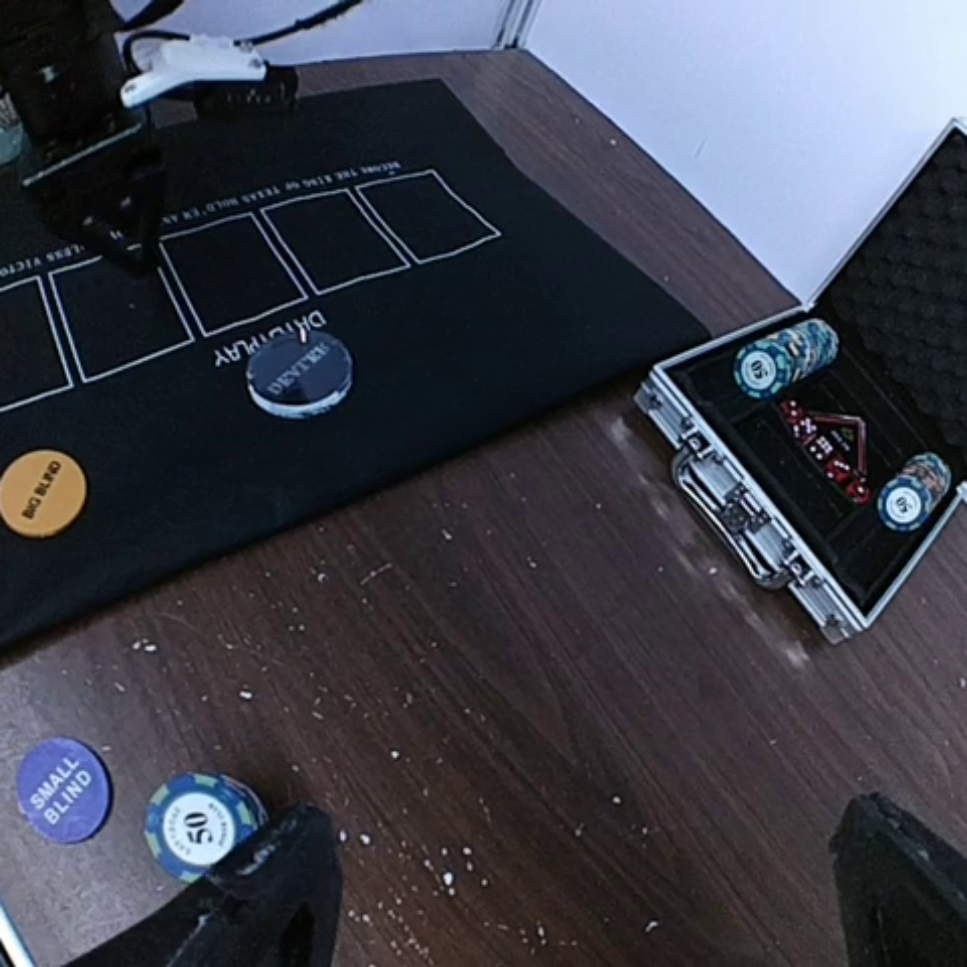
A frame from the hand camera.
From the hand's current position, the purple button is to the left.
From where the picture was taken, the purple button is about 21 cm away.
